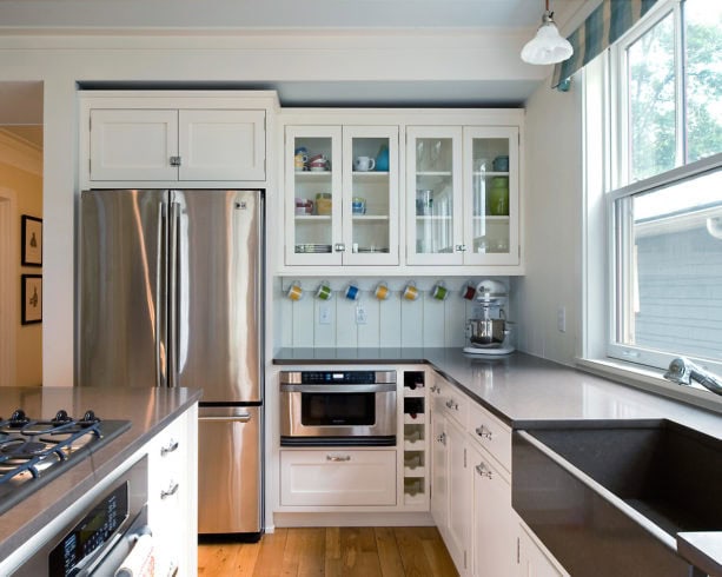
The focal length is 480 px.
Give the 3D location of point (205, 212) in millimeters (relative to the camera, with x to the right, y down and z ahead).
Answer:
(-768, -375, 2363)

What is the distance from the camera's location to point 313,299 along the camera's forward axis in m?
3.06

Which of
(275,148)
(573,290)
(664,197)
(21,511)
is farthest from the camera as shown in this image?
(275,148)

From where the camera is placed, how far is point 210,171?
98.7 inches

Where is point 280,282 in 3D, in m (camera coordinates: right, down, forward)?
(-0.50, -0.04, 3.01)

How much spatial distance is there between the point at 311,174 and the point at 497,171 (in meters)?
1.09

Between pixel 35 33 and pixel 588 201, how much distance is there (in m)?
2.84

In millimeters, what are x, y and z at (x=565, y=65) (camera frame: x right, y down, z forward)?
(924, -1006, 2158)

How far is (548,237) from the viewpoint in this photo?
8.14 feet

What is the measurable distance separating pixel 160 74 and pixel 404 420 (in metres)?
2.21

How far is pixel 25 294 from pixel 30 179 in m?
1.10

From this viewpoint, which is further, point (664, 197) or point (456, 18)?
point (456, 18)

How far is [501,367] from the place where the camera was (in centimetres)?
222

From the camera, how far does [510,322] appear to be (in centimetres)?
288

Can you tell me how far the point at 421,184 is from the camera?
9.21ft

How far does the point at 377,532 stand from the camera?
8.25 feet

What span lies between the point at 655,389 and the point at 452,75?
1.77 metres

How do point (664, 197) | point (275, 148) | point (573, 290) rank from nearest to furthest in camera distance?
point (664, 197) < point (573, 290) < point (275, 148)

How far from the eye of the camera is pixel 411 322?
121 inches

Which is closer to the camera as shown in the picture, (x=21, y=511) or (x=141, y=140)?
(x=21, y=511)

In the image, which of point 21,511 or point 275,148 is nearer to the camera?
point 21,511

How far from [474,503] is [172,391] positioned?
114cm

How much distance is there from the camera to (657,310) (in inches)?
71.2
